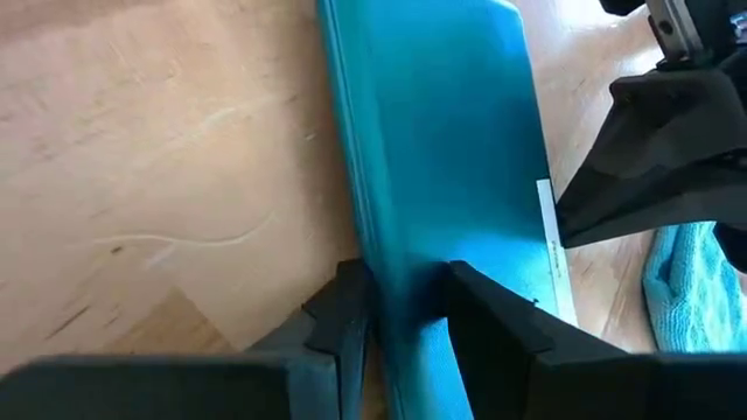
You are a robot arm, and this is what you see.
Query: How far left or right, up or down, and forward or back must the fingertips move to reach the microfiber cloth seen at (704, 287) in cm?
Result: right: 16.7; down: 5.2; forward: 8.1
